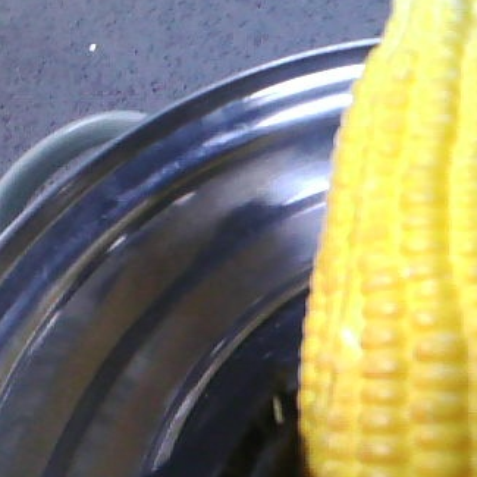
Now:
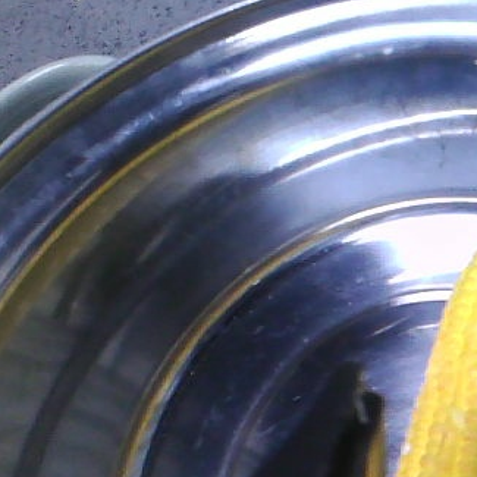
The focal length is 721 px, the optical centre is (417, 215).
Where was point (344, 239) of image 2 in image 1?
hidden
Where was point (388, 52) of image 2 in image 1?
hidden
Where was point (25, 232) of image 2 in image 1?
[66, 267]
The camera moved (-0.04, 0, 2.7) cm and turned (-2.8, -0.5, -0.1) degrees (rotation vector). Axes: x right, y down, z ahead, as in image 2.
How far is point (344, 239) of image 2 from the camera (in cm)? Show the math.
Same point in image 1: hidden, so can't triangulate
Estimated depth ≈ 23.2 cm
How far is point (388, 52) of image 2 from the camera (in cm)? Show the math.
Same point in image 1: hidden, so can't triangulate
Estimated depth ≈ 18.8 cm
